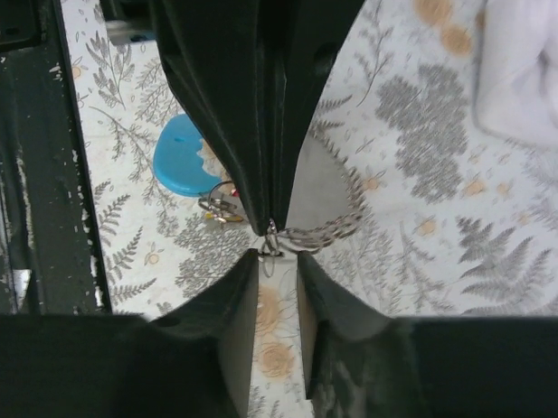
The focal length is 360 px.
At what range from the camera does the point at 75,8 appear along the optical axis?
12.13 inches

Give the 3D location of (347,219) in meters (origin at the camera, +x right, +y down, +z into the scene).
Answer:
(0.036, 0.006, 0.185)

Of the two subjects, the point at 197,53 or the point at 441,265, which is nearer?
the point at 197,53

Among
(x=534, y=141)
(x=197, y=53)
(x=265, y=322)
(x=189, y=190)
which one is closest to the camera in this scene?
(x=197, y=53)

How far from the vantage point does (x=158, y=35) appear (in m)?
0.112

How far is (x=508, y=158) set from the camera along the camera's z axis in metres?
0.318

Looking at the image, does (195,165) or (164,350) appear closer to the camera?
(164,350)

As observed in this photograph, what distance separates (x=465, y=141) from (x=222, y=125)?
283 mm

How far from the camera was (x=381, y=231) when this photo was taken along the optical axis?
29.9cm

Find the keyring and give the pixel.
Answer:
(272,242)

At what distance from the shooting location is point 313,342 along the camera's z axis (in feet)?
0.322

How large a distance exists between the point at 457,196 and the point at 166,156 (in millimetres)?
248

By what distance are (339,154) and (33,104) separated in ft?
0.850

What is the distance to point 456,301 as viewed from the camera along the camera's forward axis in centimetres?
29.4

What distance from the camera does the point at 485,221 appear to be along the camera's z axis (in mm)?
307

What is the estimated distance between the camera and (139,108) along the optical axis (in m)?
0.299

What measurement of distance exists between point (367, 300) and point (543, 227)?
0.573 feet

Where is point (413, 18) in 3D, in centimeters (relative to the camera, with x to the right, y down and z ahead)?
(12.7, -18.0, 33.3)
